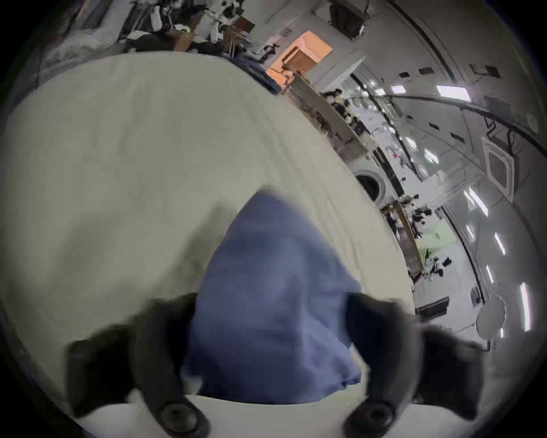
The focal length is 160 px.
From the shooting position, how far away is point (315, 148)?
52.2cm

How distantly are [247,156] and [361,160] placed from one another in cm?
131.1

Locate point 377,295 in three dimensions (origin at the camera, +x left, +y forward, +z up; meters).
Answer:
(-0.279, 0.348, -0.205)

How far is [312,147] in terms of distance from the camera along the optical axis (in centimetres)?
50.1

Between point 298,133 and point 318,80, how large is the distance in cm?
586.9

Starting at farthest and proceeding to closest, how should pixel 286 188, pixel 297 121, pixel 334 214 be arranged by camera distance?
1. pixel 297 121
2. pixel 334 214
3. pixel 286 188

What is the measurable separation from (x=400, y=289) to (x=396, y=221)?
4.22m

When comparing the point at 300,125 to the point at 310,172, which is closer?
the point at 310,172

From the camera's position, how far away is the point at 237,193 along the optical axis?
0.19 metres

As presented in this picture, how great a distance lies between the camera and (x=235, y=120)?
257 mm

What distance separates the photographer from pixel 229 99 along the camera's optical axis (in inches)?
11.23

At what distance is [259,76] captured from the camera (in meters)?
0.51

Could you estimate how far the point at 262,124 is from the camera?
0.32m

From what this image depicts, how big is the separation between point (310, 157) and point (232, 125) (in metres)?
0.25

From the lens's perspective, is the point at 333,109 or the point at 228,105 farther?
the point at 333,109

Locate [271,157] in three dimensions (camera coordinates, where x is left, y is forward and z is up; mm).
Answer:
(4, 272, 108)

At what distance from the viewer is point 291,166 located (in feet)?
1.01

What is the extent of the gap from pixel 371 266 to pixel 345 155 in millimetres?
1269

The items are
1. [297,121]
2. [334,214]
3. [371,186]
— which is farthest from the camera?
[371,186]

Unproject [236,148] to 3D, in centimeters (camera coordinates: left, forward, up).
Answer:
(5.4, 22.0, 10.3)

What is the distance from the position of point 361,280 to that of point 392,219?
483.9cm

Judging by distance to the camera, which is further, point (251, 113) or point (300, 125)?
point (300, 125)

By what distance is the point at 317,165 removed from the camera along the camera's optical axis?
432 mm
